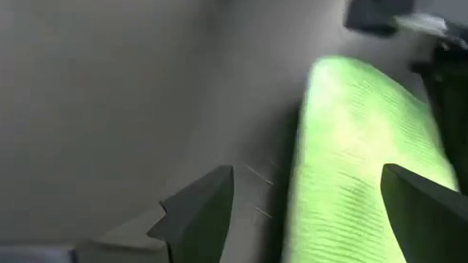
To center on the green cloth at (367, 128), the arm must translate right.
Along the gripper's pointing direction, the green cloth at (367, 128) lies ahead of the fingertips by 4.0 centimetres.
